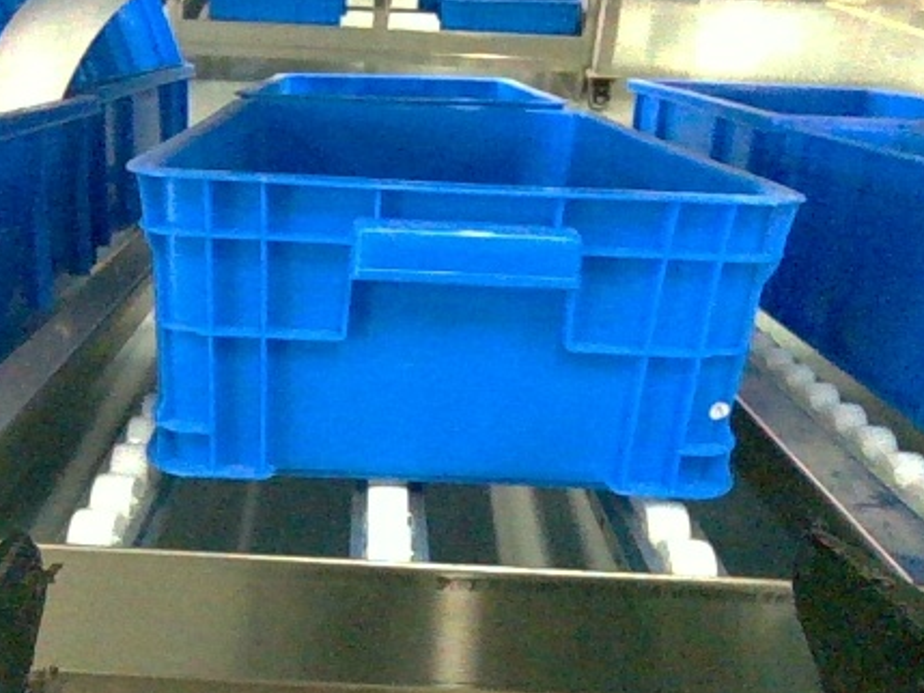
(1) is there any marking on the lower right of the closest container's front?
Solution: yes, there's a small round white spot with a dark mark in it.
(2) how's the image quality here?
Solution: it's a bit grainy and soft, with a blown-out bright patch at the top right.
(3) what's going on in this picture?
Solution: blue plastic crates are sitting in lanes on a metal rack with white rollers, with one crate front and center.
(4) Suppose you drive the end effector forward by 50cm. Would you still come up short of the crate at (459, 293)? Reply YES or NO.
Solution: NO
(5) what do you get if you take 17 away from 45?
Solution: 28
